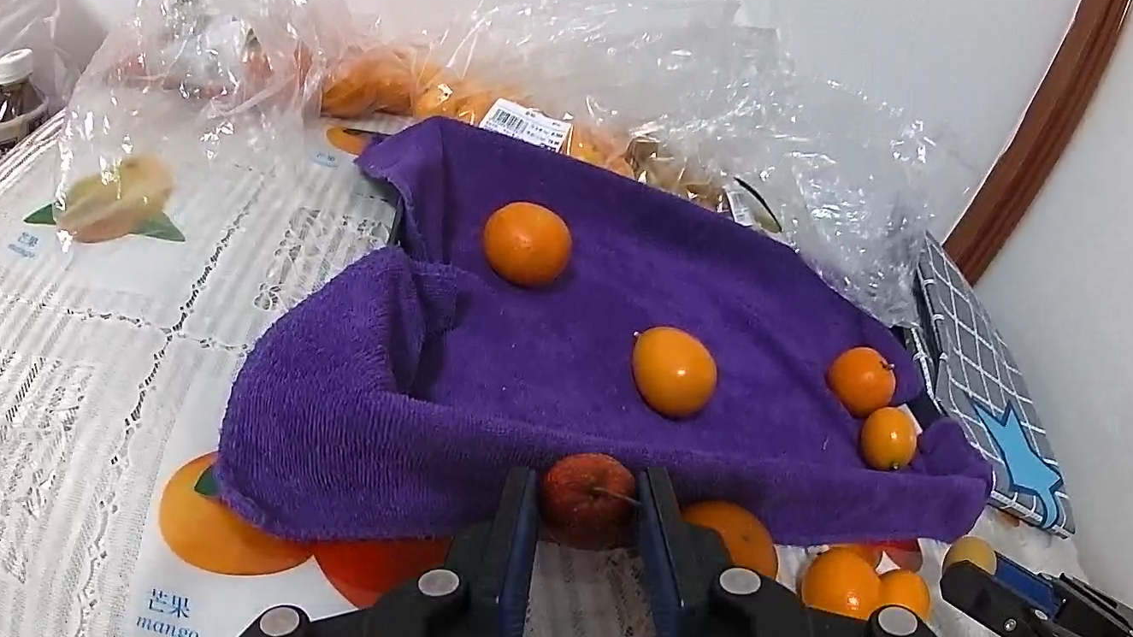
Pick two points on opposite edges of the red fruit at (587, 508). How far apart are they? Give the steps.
True size ~ 2.2 cm
Endpoints: (587, 453), (587, 548)
Size in the image = 548 - 453 = 95 px
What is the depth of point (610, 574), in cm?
15.6
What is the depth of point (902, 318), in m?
0.341
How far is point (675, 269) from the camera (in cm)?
31.9
